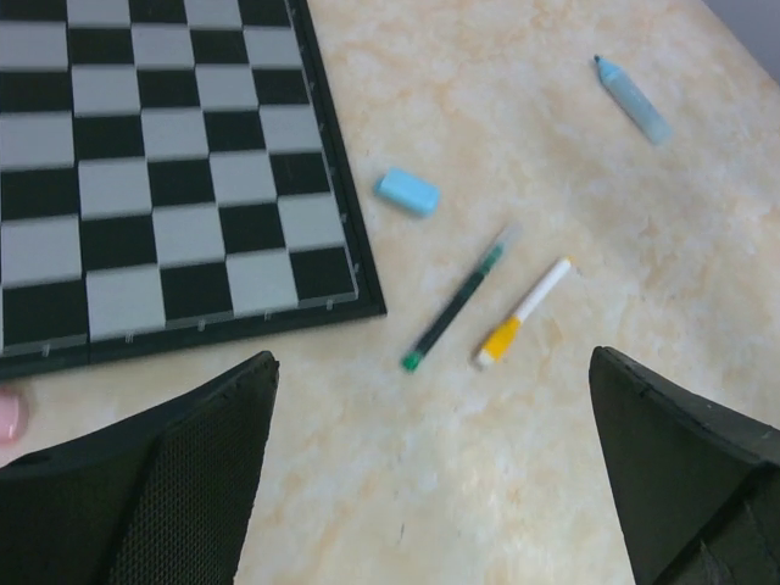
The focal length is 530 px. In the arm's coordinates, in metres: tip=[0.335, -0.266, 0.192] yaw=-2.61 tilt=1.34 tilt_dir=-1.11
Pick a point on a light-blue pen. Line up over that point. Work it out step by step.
Light-blue pen: pixel (623, 90)
Where the gripper would land: (353, 457)
Error right in the image ≈ 0.218 m
Error up in the image ≈ 0.327 m
Image right, in the arm's axes = (cos(yaw), sin(yaw)) = (cos(-2.61), sin(-2.61)) = (-0.862, -0.507)
Image up, in the arm's axes = (-sin(yaw), cos(yaw)) = (0.507, -0.862)
Move = error right · image right + error up · image up = 0.218 · (-0.862, -0.507) + 0.327 · (0.507, -0.862) = (-0.022, -0.392) m
New position = tip + move = (0.335, -0.266) + (-0.022, -0.392) = (0.313, -0.658) m
Distance to move = √((-0.022)² + (-0.392)²) = 0.393 m
Lined up already (within 0.02 m)? 0.393 ≥ 0.02, so no
